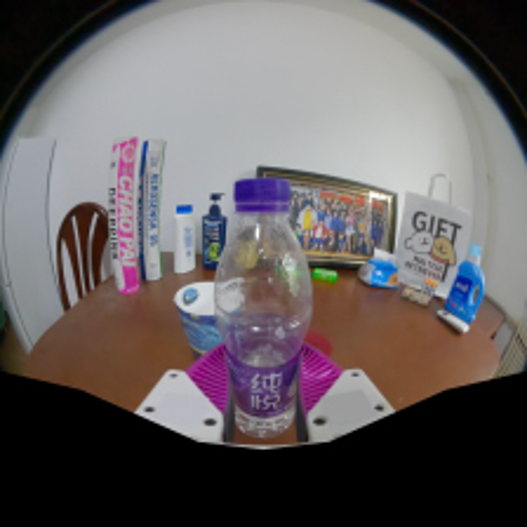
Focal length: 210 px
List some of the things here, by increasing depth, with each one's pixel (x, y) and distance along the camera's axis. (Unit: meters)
white bottle: [184, 224]; 0.553 m
dark blue pump bottle: [215, 222]; 0.589 m
blue wipes package: [377, 274]; 0.611 m
green cylindrical object: [325, 274]; 0.642 m
framed group photo: [337, 222]; 0.735 m

